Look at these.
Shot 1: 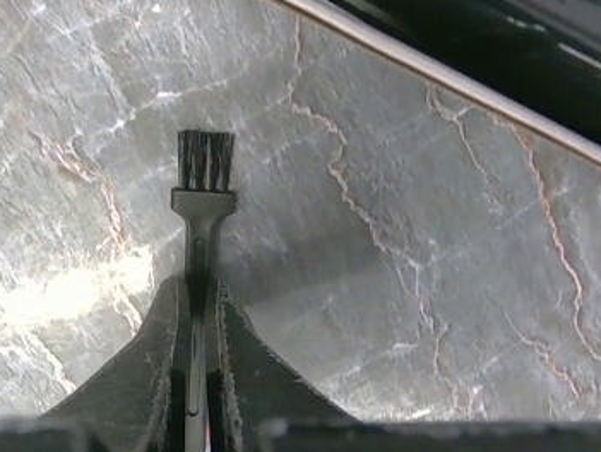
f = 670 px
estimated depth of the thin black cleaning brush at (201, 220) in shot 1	14.5cm.
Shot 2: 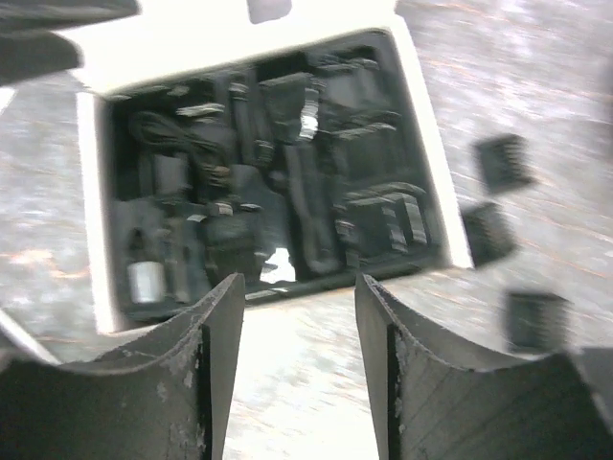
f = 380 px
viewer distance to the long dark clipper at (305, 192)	30.0cm.
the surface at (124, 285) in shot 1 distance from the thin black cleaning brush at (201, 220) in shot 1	2.5cm.
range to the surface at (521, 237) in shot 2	31.5cm.
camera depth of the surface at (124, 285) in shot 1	15.0cm.
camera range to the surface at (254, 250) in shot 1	14.9cm.
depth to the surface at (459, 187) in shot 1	14.7cm.
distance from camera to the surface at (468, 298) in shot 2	31.2cm.
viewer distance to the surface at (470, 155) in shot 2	33.1cm.
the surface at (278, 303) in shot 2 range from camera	27.8cm.
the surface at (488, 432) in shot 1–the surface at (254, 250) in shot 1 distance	11.5cm.
